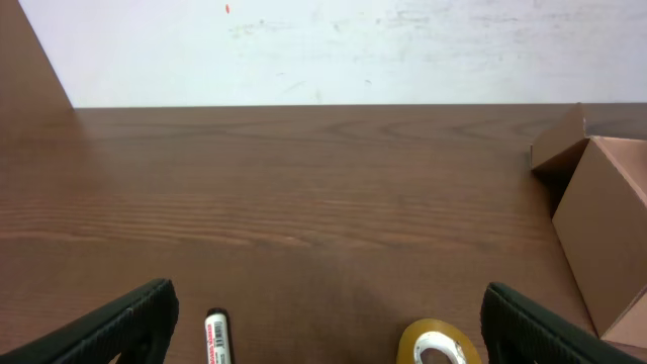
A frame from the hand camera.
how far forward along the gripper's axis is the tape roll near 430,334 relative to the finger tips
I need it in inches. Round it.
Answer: 4 in
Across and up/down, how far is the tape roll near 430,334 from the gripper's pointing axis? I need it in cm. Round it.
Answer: Right by 7 cm, then down by 13 cm
